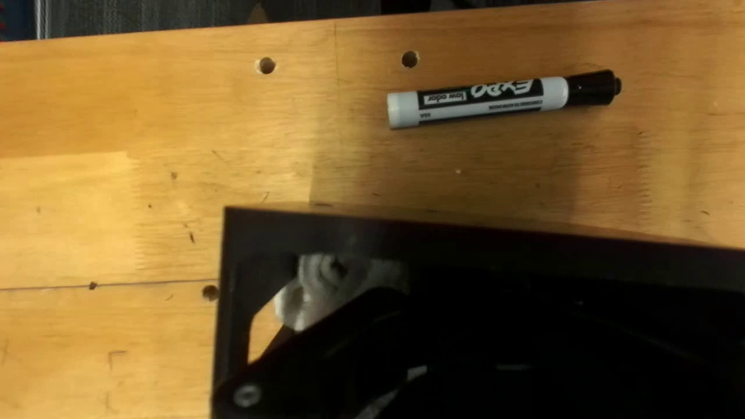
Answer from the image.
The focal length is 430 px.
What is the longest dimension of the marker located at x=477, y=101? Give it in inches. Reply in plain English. Somewhere around 4.7 inches.
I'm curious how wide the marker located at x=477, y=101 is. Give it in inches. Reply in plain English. My estimate is 0.6 inches.
